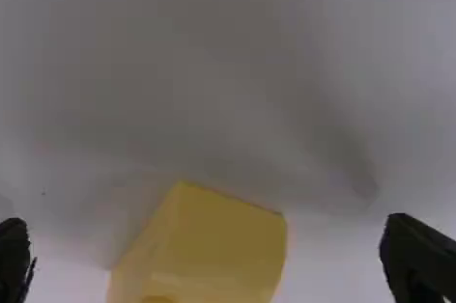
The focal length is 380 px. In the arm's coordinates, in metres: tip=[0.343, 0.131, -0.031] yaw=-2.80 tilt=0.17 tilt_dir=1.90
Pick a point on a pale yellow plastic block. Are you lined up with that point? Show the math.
Pale yellow plastic block: at (205, 263)
Spot straight below the gripper: (207, 237)
Offset right in the image ~ -0.001 m
Offset up in the image ~ 0.000 m
Image right, in the arm's axes = (cos(yaw), sin(yaw)) = (cos(-2.80), sin(-2.80)) = (-0.942, -0.335)
Image up, in the arm's axes = (-sin(yaw), cos(yaw)) = (0.335, -0.942)
Move = offset right * image right + offset up * image up = -0.001 * (-0.942, -0.335) + 0.000 * (0.335, -0.942) = (0.001, 0.000) m
New position = tip + move = (0.343, 0.131) + (0.001, 0.000) = (0.344, 0.131) m
Distance to move = sqrt(0.001**2 + 0.000**2) = 0.001 m
Lined up (within 0.02 m)? 0.001 < 0.02, so yes
